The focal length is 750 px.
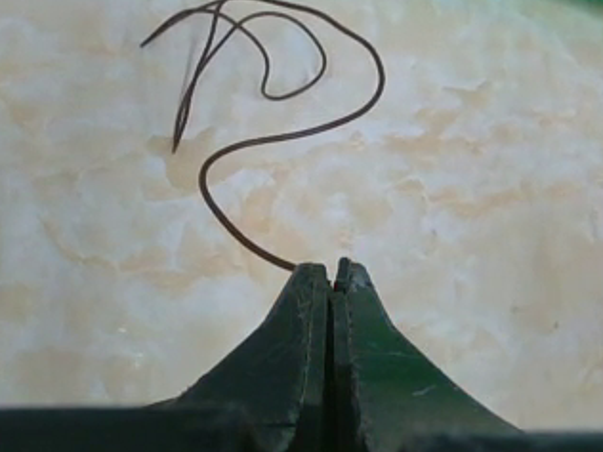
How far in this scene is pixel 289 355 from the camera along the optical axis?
0.096 metres

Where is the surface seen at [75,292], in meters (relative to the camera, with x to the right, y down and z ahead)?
(-0.093, 0.027, 0.313)

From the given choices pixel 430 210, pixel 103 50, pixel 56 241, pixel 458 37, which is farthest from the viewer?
pixel 458 37

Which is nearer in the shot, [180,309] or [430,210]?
[180,309]

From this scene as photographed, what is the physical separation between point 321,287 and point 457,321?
0.783 feet

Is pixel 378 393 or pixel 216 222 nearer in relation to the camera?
pixel 378 393

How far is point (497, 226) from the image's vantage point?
36.9 cm

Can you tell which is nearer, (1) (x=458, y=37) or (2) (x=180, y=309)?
(2) (x=180, y=309)

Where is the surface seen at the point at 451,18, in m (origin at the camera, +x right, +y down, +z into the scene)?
(0.079, -0.110, 0.387)

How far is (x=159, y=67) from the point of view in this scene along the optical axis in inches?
13.43

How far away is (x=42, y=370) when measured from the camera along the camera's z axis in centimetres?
30.4

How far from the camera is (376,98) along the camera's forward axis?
0.365m

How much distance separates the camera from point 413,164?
1.193ft

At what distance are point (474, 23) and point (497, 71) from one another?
0.094ft

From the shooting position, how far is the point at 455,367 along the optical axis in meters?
0.348

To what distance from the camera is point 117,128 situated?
1.085 ft

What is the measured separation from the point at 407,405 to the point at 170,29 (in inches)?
11.70

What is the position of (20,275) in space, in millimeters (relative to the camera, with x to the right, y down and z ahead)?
(-115, 20, 309)

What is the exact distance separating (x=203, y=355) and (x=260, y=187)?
7.9cm

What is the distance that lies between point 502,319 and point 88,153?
20.7 cm

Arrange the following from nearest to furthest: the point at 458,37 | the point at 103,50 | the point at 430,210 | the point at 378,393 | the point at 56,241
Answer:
the point at 378,393, the point at 56,241, the point at 103,50, the point at 430,210, the point at 458,37

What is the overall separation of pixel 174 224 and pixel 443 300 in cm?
13.0

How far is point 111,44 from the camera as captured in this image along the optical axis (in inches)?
13.29
